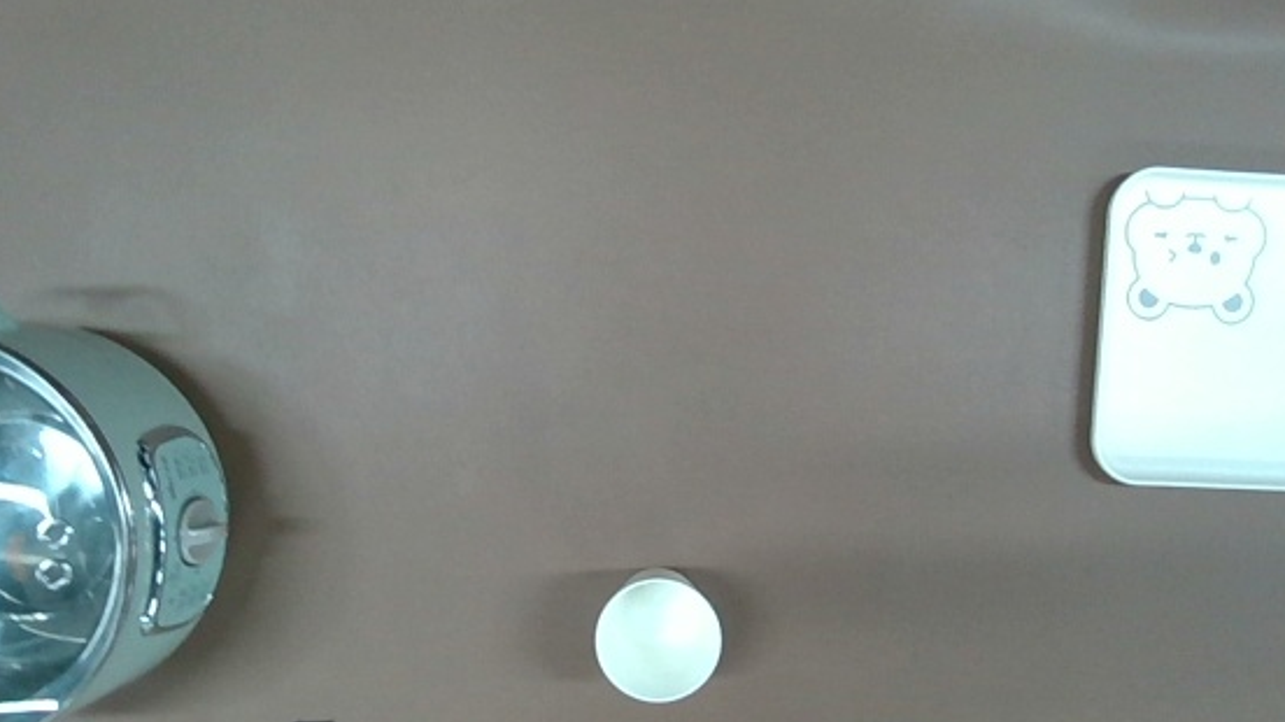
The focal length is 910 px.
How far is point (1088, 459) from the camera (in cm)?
64.3
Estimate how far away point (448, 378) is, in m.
0.623
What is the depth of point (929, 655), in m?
0.647
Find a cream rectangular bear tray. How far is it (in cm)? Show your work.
Location: (1246, 376)
Opposite edges: (1244, 488), (1256, 176)
Size in the image = √((1256 - 1244)² + (488 - 176)²) = 312 px
Actual size ≈ 22.1 cm
Distance from the camera = focal length · actual size / size in the image = 910 · 22.1 / 312 = 64.5 cm
